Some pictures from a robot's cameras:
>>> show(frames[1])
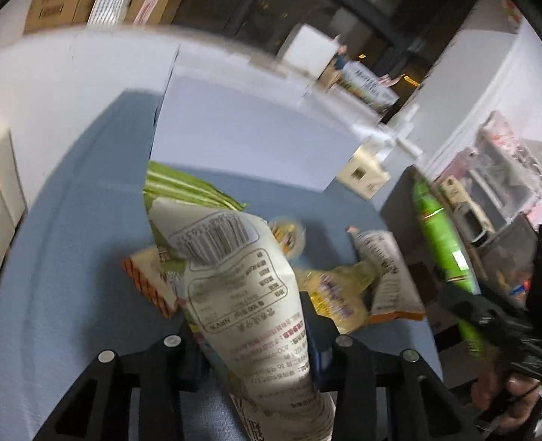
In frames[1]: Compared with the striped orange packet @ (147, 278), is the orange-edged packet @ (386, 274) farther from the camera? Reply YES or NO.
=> YES
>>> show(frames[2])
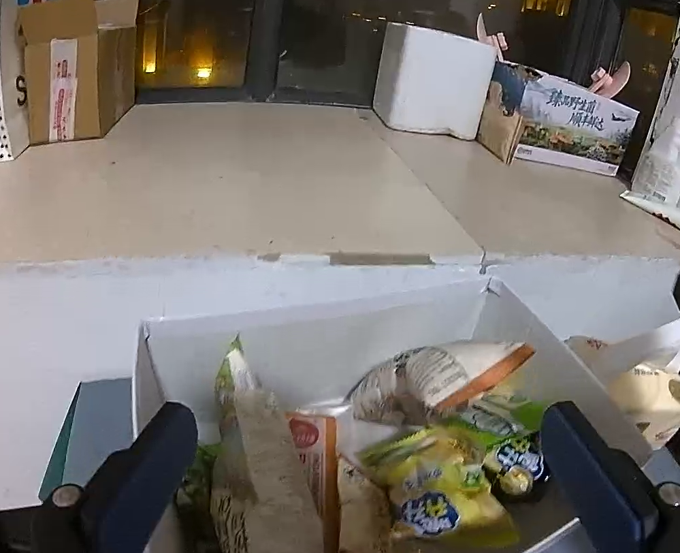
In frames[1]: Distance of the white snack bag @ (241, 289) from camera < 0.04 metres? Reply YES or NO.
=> NO
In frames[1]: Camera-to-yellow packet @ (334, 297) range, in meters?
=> 0.214 metres
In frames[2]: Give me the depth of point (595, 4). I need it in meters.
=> 0.686 metres
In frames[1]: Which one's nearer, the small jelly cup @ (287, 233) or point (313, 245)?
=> the small jelly cup @ (287, 233)
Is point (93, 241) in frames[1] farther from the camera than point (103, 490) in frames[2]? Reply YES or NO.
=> YES
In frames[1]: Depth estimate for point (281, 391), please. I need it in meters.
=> 0.064 metres
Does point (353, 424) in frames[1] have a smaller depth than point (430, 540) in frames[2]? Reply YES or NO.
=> YES
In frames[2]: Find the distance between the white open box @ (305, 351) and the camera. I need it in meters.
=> 0.307 metres
